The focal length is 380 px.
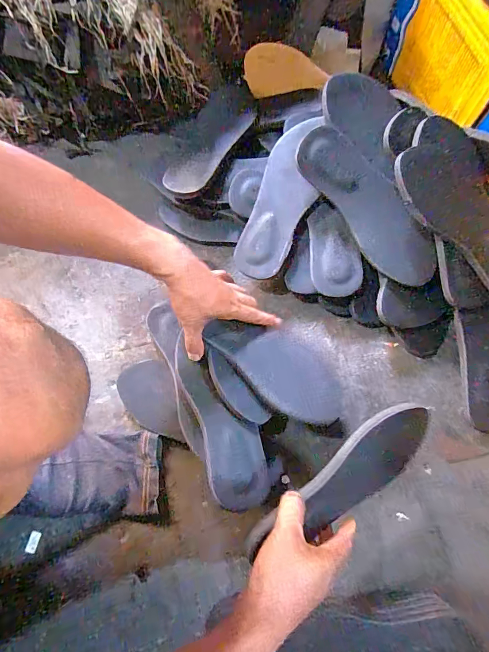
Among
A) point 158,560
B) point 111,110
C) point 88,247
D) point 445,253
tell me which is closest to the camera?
point 88,247

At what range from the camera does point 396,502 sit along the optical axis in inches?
20.23

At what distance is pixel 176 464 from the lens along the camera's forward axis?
0.514 m

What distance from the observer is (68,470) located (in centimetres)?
49.1

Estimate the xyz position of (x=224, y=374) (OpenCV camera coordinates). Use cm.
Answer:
(-2.7, 6.5, 51.5)

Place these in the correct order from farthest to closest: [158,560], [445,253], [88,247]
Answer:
[445,253] → [158,560] → [88,247]

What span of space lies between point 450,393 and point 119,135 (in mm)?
655

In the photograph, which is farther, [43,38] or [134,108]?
[134,108]

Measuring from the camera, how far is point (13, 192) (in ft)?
1.155

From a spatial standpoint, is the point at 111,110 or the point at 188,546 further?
the point at 111,110

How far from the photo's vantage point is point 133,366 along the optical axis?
1.805 feet

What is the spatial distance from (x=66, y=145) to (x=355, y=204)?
47.6 centimetres

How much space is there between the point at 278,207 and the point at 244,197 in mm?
58

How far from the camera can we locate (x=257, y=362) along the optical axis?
1.706 feet

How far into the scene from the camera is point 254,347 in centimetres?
52.2

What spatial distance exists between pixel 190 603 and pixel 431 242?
555 millimetres

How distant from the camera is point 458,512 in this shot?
0.517m

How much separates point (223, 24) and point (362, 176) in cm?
34.4

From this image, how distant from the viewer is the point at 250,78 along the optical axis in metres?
0.635

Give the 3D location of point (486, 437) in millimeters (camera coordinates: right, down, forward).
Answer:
(341, 157, 537)

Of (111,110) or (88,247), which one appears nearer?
(88,247)

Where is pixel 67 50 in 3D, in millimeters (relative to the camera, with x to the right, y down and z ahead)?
(-245, -382, 535)

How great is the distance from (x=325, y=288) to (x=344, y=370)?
122 millimetres
